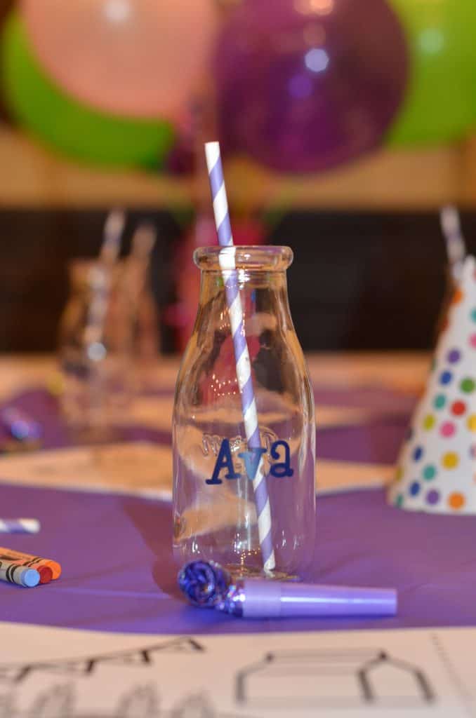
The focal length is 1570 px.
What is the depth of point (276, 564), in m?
0.67
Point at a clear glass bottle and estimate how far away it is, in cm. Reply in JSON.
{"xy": [225, 432], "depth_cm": 67.5}
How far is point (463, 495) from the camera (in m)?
0.81
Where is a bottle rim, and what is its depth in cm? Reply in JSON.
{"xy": [245, 257], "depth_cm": 66.6}
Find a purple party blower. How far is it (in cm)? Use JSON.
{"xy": [279, 595], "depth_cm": 62.9}
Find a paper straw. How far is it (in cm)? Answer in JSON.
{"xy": [239, 346], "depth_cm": 67.3}
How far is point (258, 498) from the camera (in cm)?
66.5
